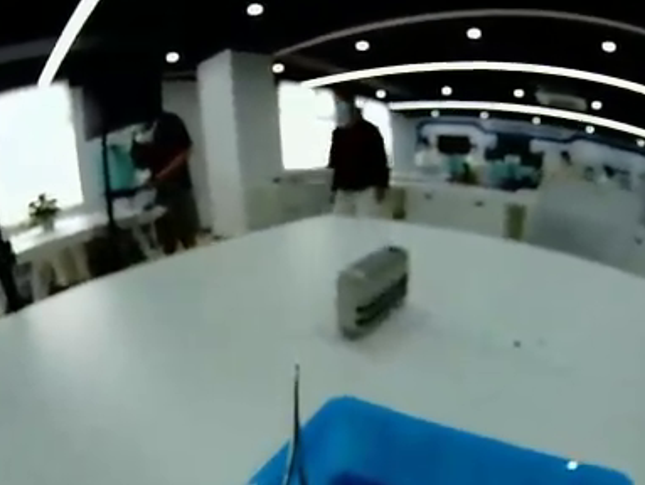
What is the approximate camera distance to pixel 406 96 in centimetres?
575.3

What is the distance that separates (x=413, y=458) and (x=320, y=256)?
0.517 meters

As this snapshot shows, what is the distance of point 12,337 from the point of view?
1.189 ft

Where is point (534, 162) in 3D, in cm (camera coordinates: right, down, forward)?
(313.1, -137.0, 458.7)

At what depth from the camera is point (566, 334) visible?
340 mm

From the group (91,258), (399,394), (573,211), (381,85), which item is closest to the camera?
(399,394)

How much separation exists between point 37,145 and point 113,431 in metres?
4.461

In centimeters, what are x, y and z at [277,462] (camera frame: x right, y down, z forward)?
(-1.8, 9.3, 13.0)

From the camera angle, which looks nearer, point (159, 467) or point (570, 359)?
point (159, 467)

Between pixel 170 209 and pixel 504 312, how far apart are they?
2.412m

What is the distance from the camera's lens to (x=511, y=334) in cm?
34.4

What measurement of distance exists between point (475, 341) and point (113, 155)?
1789 millimetres

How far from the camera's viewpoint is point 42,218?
226.4 cm

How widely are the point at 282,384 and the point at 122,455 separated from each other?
0.138 metres

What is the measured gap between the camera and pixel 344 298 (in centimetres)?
33.8

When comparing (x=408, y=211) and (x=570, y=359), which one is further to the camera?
(x=408, y=211)

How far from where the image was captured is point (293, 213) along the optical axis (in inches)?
74.17

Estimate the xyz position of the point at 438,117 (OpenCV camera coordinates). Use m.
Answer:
(1.915, -2.160, 5.486)

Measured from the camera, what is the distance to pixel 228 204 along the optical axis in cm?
431.0

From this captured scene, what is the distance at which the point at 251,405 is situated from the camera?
0.794 ft

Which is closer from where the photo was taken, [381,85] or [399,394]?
[399,394]

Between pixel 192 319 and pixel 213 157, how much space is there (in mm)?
4206

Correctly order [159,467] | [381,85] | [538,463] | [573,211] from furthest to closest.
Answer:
1. [381,85]
2. [573,211]
3. [159,467]
4. [538,463]
